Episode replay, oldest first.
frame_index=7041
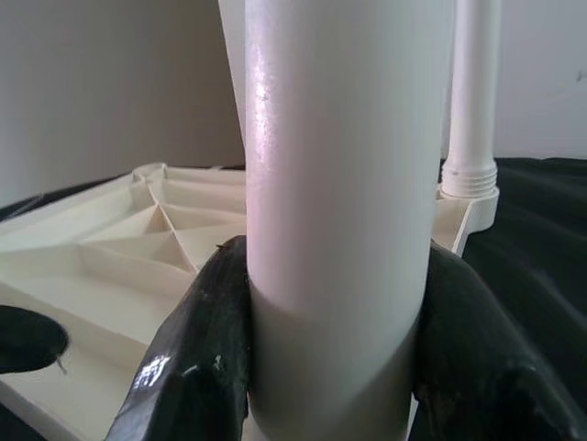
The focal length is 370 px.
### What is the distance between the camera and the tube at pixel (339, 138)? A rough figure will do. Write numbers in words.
Two inches

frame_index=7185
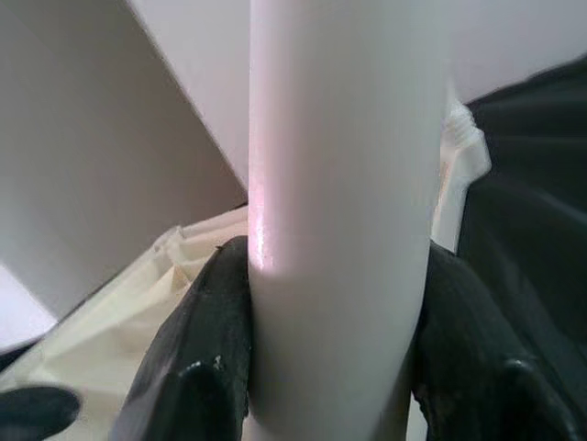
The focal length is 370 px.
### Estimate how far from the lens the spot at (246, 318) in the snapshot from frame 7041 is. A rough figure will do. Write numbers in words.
Three inches

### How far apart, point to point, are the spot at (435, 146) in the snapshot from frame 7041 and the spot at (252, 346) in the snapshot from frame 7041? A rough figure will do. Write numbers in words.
Two inches

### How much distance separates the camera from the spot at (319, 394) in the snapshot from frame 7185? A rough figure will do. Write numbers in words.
Three inches

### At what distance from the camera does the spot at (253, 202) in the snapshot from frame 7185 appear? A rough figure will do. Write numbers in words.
Three inches

